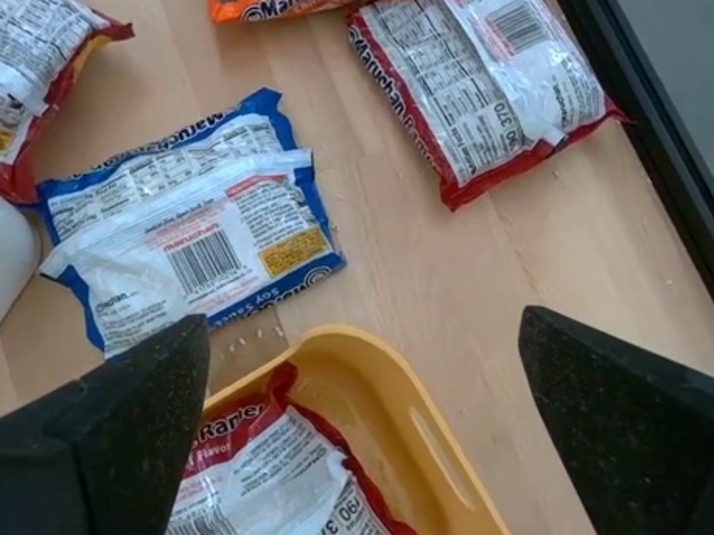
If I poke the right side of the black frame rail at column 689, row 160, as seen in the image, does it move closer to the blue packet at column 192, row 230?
yes

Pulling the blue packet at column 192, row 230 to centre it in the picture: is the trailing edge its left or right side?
left

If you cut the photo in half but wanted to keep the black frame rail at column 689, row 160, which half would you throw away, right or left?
left

